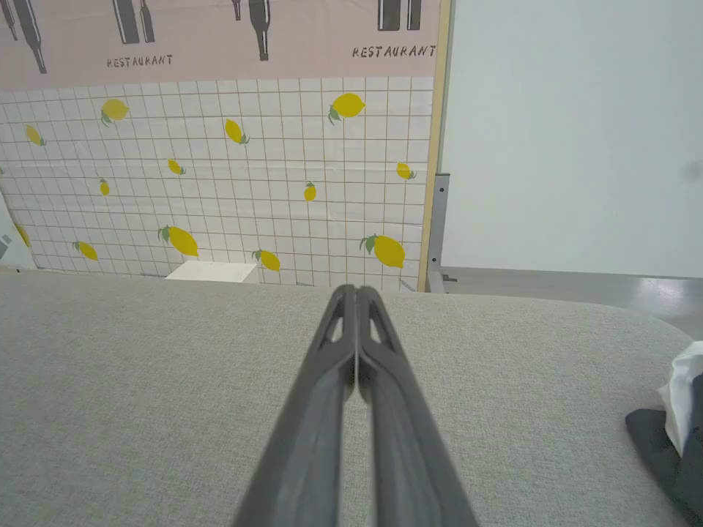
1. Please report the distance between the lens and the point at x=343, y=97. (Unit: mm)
Depth: 795 millimetres.
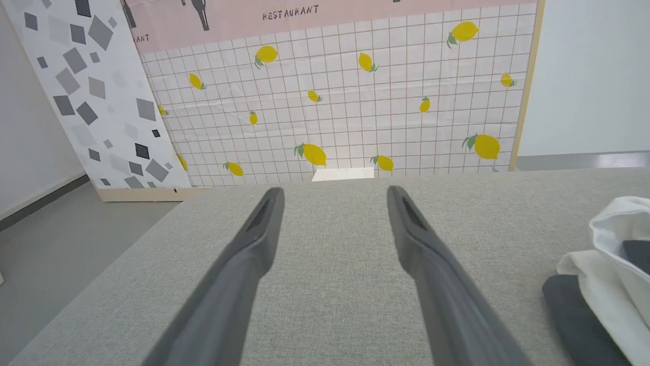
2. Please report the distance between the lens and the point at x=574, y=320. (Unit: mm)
Depth: 184 millimetres.
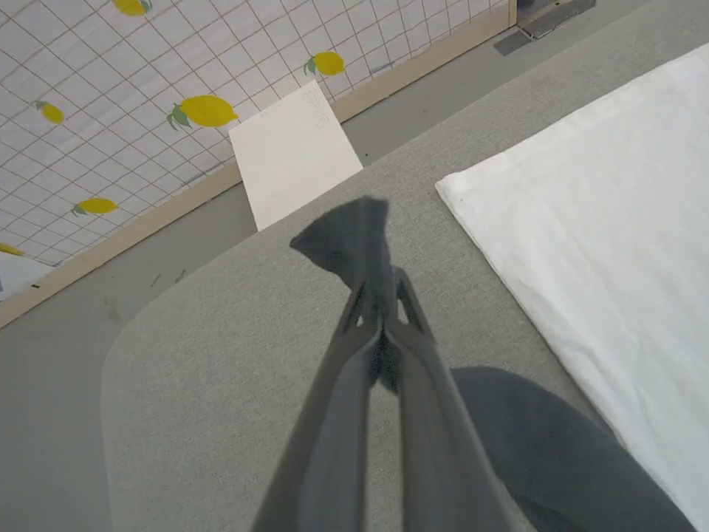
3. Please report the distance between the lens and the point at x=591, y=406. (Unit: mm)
Depth: 215 millimetres.
